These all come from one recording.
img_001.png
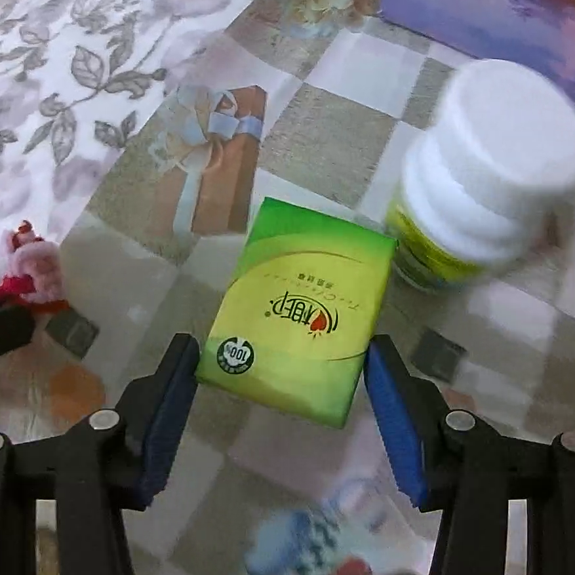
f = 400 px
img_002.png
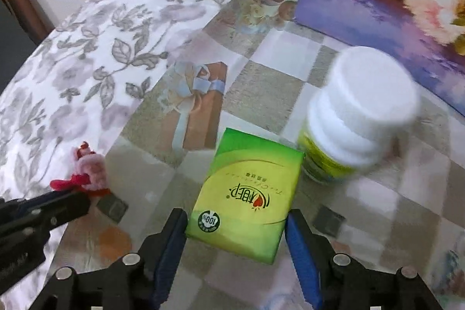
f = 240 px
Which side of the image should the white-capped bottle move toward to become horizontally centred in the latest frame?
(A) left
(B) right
A
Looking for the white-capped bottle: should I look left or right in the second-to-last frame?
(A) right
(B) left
A
